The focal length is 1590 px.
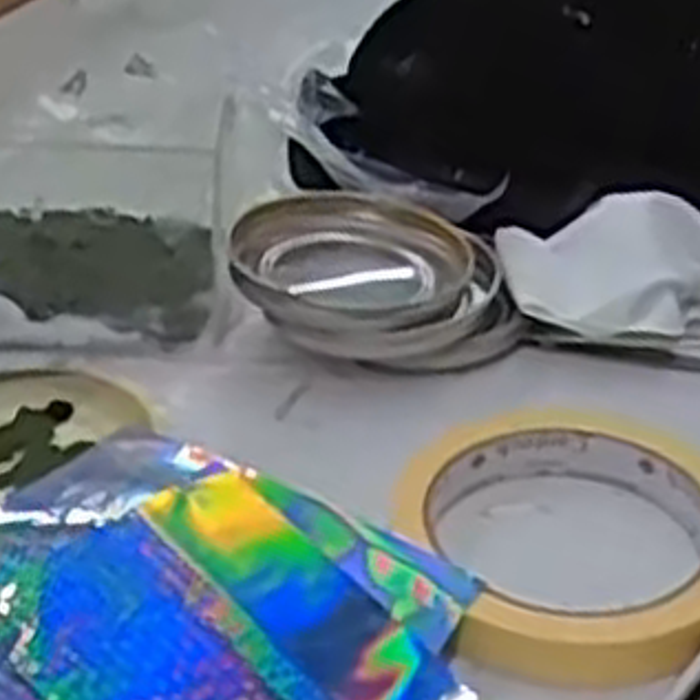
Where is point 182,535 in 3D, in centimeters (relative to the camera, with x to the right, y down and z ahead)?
(-4.4, 4.8, 42.1)

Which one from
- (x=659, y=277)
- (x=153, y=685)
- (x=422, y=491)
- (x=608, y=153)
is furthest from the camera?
(x=608, y=153)

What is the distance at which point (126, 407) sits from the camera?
1.585 feet

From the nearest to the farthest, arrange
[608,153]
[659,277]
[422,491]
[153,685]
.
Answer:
[153,685], [422,491], [659,277], [608,153]

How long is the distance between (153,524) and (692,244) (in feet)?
0.762

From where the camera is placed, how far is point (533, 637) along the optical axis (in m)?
0.393

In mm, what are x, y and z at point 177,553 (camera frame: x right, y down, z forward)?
(-44, 53, 417)

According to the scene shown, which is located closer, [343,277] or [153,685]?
[153,685]

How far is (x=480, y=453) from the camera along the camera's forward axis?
45.9 cm

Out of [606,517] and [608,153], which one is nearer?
[606,517]

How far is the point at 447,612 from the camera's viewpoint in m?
0.398

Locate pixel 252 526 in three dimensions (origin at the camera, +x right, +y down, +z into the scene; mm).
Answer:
(-25, 46, 422)

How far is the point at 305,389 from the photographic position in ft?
1.656

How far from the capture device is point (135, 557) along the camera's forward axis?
16.37 inches

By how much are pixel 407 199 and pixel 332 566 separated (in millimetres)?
170

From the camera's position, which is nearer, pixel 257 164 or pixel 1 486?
pixel 1 486

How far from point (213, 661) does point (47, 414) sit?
12.8 centimetres

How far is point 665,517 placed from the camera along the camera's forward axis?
45.7 centimetres

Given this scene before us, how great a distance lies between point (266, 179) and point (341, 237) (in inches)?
3.45

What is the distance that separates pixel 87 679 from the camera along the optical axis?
1.287ft

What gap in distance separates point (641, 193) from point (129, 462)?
8.43 inches

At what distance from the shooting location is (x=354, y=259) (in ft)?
1.800
